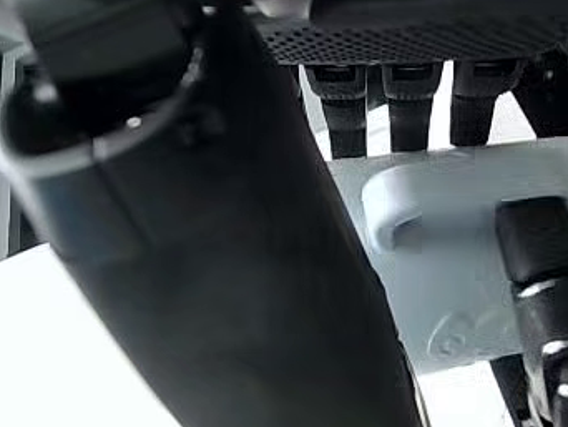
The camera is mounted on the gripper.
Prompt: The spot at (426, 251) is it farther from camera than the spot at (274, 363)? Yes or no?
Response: Yes.

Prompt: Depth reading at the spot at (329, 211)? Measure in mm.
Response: 65

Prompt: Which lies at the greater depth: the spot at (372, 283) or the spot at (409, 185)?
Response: spot at (409, 185)

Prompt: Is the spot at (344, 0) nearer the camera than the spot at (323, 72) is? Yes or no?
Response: Yes.

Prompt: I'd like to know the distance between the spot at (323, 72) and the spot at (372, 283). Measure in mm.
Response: 57

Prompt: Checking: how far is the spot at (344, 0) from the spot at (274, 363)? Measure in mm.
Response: 45

